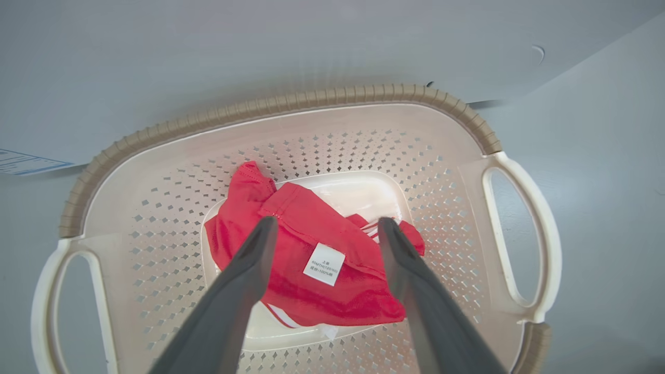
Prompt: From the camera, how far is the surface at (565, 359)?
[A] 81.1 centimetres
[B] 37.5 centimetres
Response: B

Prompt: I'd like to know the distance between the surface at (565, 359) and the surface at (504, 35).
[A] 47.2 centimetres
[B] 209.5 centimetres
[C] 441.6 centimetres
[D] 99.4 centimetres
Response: A

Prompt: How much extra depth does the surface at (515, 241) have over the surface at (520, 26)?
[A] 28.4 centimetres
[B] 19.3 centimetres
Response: B

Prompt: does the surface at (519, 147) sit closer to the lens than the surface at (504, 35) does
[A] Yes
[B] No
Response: B

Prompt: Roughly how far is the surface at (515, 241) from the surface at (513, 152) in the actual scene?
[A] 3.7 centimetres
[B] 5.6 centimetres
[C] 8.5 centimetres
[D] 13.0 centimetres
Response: D

